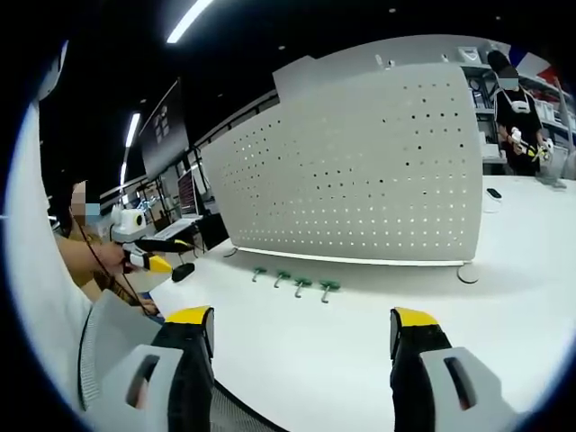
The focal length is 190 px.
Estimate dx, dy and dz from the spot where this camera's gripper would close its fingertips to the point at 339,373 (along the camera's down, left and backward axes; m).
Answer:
(0.142, -0.041, -0.056)

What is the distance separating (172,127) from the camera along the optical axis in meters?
0.628

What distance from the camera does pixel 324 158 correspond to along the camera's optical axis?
349 millimetres

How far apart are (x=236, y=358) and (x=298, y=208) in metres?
0.335

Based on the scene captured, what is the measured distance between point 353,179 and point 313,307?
0.804 feet

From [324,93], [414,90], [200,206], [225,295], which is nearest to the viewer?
[414,90]

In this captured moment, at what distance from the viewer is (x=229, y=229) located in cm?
63.4

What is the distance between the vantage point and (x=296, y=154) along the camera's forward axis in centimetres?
37.6

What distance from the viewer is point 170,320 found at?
0.073 metres

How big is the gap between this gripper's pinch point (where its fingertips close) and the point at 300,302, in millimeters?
235

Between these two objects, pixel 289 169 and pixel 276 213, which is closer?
pixel 289 169

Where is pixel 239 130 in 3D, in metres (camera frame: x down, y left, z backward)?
(-0.228, 0.149, -0.424)

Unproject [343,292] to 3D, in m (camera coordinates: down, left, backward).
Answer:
(0.134, -0.083, -0.334)

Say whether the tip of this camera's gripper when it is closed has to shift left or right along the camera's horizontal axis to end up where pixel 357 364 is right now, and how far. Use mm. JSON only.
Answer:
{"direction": "right", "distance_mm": 66}

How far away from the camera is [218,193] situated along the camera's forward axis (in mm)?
582

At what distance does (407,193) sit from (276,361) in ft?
1.129

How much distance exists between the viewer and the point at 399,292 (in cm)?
28.8

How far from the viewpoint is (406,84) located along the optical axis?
0.686 ft

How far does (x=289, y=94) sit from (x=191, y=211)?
2.566 meters

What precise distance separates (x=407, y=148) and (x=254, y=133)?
0.331 metres

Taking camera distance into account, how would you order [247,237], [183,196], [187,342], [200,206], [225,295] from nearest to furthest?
[187,342], [225,295], [247,237], [200,206], [183,196]

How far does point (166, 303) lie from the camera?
1.350 feet

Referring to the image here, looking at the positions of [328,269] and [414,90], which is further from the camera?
[328,269]

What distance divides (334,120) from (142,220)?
440 millimetres

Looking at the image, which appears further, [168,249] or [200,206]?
[200,206]

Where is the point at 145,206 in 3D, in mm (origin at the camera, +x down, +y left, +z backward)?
(-366, 3739, -3506)

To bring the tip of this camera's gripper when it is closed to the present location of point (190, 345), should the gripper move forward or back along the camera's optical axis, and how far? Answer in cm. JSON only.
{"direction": "back", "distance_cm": 6.9}
